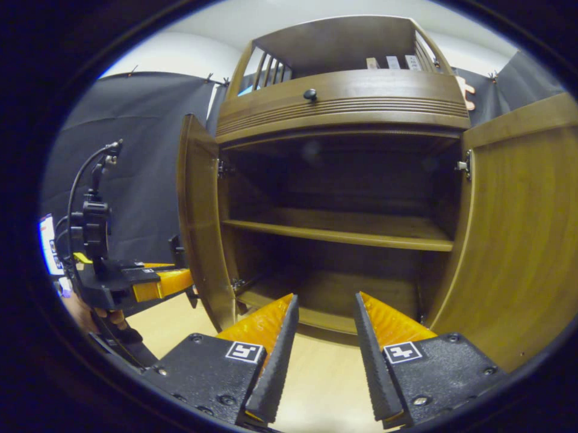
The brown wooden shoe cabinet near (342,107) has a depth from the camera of 276 mm.
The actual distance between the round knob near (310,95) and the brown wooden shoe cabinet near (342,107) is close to 68 mm.
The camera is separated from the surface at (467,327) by 137 mm.
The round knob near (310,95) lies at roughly 288 mm from the camera.
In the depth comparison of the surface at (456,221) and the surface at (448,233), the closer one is the surface at (456,221).
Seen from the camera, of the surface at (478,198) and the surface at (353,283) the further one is the surface at (353,283).
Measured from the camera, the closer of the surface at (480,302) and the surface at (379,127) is the surface at (480,302).
